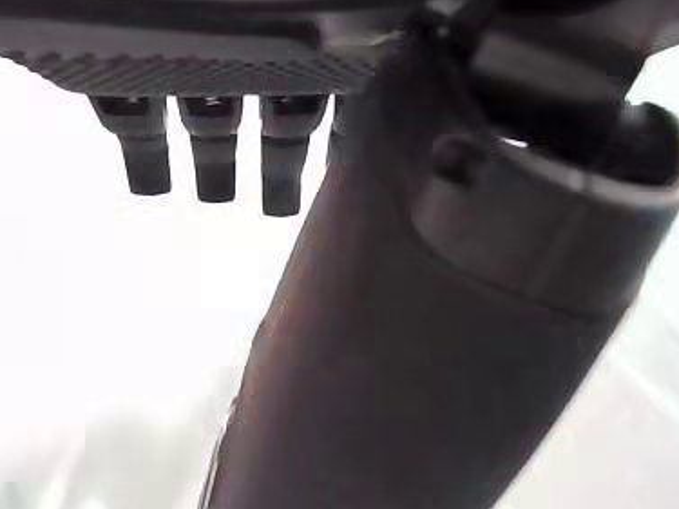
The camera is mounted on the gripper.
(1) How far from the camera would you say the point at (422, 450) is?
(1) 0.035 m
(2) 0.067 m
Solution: (2)
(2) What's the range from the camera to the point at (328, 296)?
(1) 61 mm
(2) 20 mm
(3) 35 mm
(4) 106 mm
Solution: (1)
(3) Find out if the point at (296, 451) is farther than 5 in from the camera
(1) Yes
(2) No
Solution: (2)
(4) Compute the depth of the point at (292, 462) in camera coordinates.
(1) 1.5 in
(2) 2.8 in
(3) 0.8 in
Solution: (2)
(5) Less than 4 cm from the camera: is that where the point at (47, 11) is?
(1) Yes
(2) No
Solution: (2)
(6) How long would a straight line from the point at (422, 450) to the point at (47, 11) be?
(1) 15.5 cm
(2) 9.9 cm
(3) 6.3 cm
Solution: (3)
